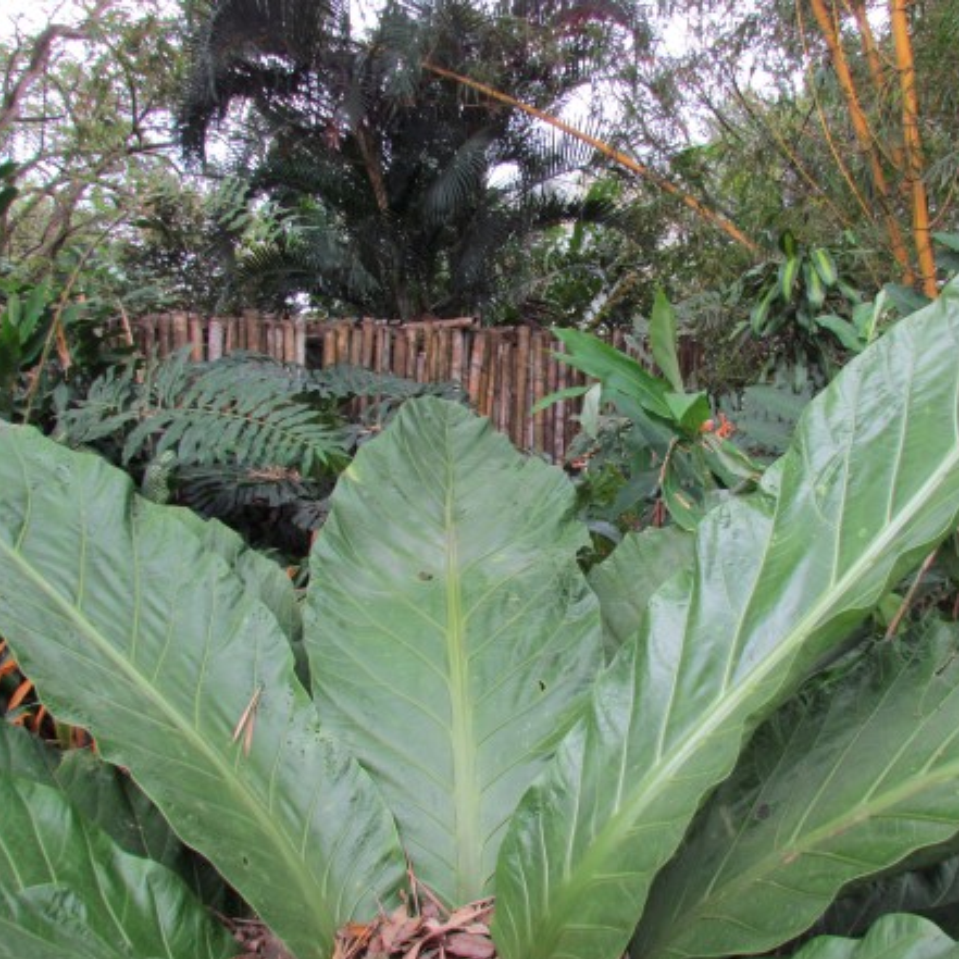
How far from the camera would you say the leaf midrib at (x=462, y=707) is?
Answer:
5.0 feet
